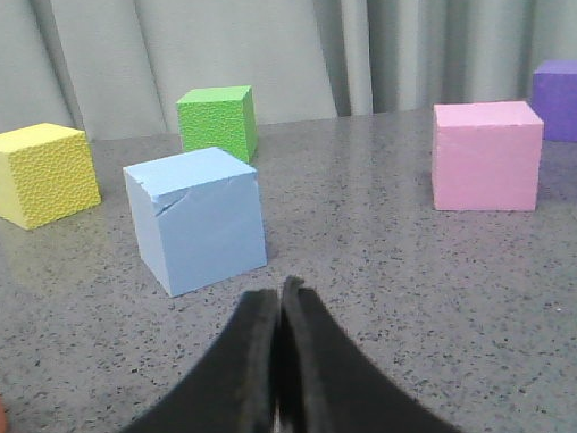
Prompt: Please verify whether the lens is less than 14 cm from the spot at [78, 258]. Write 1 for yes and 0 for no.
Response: 0

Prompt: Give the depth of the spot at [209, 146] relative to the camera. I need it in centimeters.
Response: 50.4

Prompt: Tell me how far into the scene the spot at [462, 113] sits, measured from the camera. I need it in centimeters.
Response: 38.2

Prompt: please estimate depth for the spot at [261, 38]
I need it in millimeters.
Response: 604

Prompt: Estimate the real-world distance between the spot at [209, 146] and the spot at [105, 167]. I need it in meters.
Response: 0.110

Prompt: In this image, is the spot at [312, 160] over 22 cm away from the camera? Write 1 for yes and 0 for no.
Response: 1

